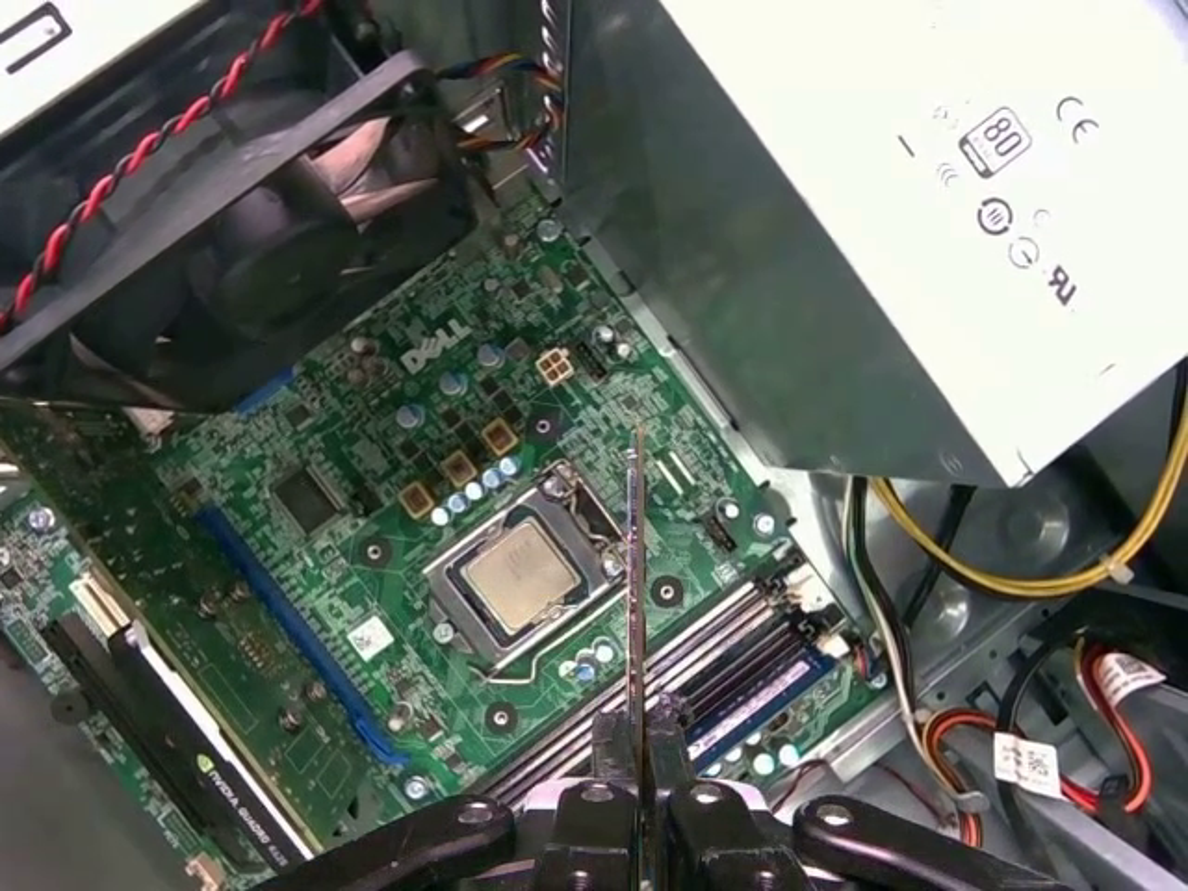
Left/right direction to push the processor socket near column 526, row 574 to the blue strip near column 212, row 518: left.
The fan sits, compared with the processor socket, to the left in the photo.
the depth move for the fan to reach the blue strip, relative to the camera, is farther
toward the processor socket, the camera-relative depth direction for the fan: farther
